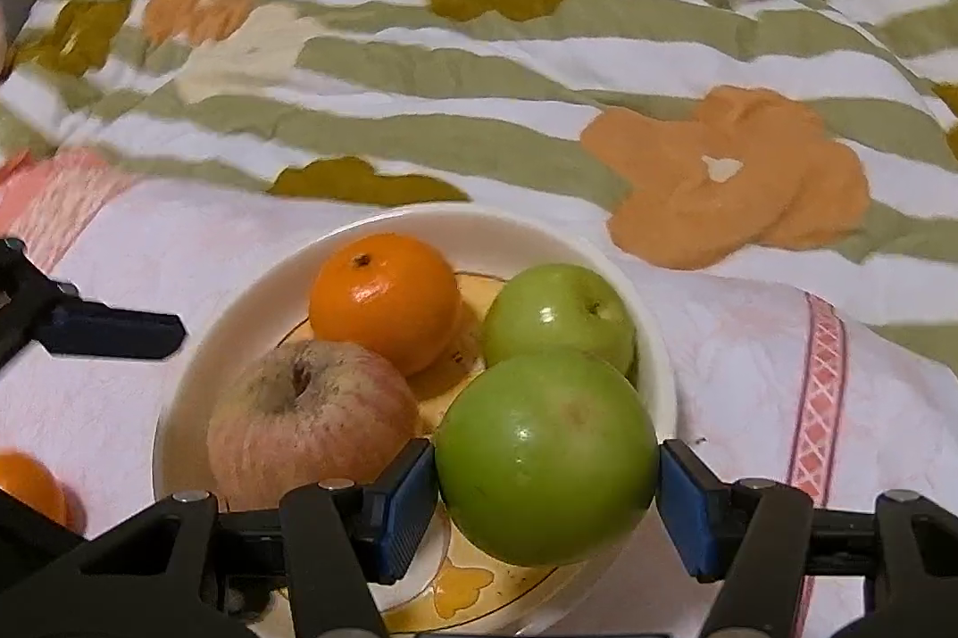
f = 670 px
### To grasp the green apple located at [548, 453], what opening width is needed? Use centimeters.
4.5 centimeters.

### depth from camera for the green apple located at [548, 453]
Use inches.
4.8 inches.

